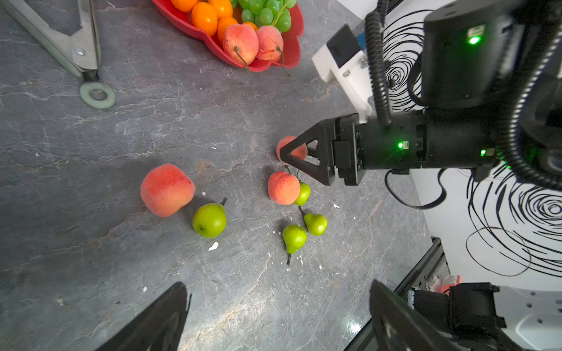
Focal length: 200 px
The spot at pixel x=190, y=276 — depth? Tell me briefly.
Measured from the camera, the spot at pixel x=190, y=276 is 191mm away.

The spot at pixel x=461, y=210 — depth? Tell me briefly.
Measured from the camera, the spot at pixel x=461, y=210 is 574mm away.

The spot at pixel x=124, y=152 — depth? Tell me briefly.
Measured from the camera, the spot at pixel x=124, y=152 is 181mm away.

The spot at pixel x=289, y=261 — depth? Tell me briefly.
Measured from the camera, the spot at pixel x=289, y=261 is 262mm away.

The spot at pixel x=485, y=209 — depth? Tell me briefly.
Measured from the camera, the spot at pixel x=485, y=209 is 537mm away.

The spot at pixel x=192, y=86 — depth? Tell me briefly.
Measured from the camera, the spot at pixel x=192, y=86 is 236mm away.

